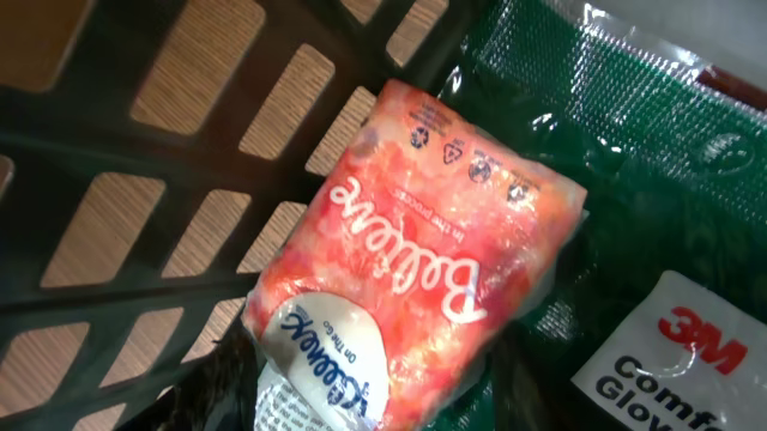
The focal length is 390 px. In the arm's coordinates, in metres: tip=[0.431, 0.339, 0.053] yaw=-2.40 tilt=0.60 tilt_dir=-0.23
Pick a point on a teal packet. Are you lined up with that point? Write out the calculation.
Teal packet: pixel (573, 85)
Going straight down, the gripper lands at: (380, 353)
Error right in the picture ≈ 0.044 m
Error up in the picture ≈ 0.068 m
Picture right, in the arm's axes = (cos(yaw), sin(yaw)) = (cos(-2.40), sin(-2.40)) = (-0.737, -0.675)
Picture up, in the arm's axes = (-sin(yaw), cos(yaw)) = (0.675, -0.737)
Move = error right × picture right + error up × picture up = 0.044 × (-0.737, -0.675) + 0.068 × (0.675, -0.737) = (0.013, -0.080) m
New position = tip + move = (0.431, 0.339) + (0.013, -0.080) = (0.444, 0.259) m
Distance to move = √(0.013² + (-0.080)²) = 0.081 m
Lined up (within 0.02 m)? 0.081 ≥ 0.02, so no
